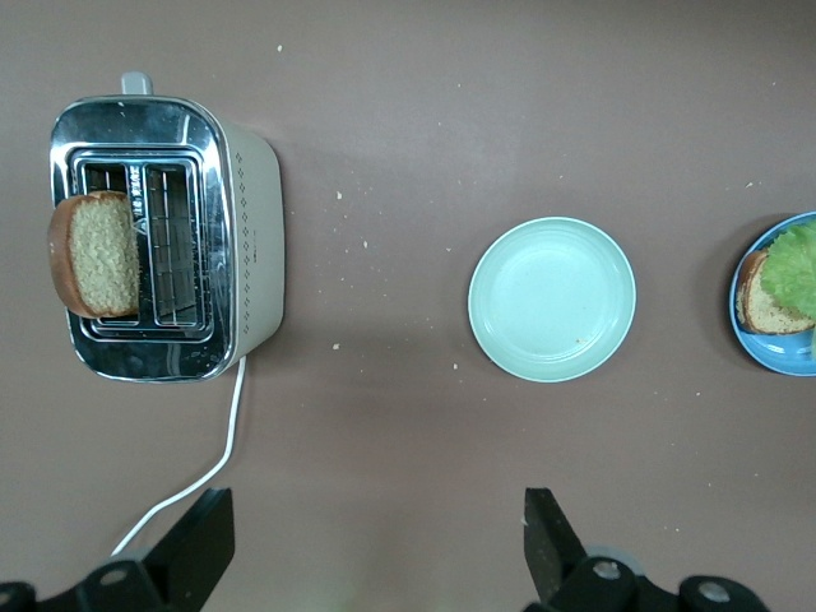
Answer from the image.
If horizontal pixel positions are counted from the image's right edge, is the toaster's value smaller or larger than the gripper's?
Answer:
larger
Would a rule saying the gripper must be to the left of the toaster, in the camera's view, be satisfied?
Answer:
no
